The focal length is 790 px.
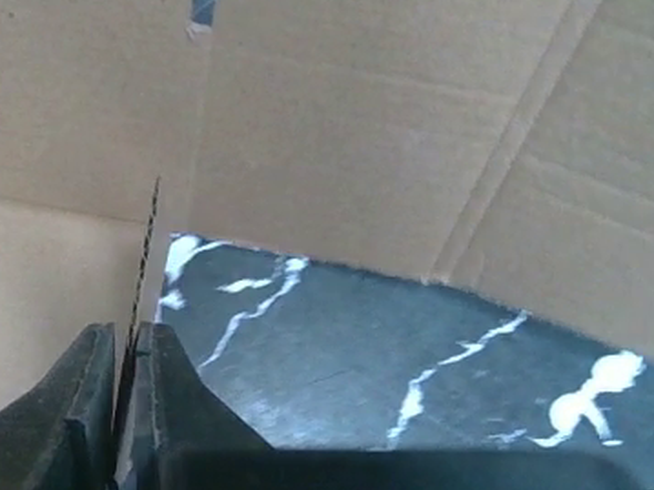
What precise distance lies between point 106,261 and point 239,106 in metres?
0.06

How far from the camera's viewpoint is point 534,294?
0.670 ft

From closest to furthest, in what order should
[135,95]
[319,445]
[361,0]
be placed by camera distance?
[361,0] < [135,95] < [319,445]

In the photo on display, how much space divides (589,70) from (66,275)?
0.12 metres

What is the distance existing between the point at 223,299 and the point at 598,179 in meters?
0.09

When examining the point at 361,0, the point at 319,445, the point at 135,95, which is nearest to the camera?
the point at 361,0

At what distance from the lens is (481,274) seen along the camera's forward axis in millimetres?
201

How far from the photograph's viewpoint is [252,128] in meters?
0.17

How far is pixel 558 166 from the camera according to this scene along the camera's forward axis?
0.555 ft

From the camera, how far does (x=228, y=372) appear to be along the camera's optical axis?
0.19 meters

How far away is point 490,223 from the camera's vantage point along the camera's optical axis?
18.6 cm

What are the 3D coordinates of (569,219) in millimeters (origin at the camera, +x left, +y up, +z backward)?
(-50, 5, -181)

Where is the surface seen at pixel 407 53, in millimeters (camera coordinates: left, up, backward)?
(-14, 35, -150)

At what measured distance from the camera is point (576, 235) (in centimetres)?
18.5

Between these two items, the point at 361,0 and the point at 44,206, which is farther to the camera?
the point at 44,206

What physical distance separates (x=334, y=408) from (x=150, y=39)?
3.86 inches

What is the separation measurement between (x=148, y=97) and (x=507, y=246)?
8.8cm

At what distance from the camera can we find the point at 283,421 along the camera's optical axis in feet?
0.63

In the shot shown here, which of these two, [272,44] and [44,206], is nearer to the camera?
[272,44]

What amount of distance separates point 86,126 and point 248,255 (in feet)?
0.18

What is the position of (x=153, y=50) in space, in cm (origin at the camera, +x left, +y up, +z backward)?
(3.4, 3.9, -15.4)

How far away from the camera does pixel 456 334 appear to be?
20.7cm

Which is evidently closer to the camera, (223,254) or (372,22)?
(372,22)
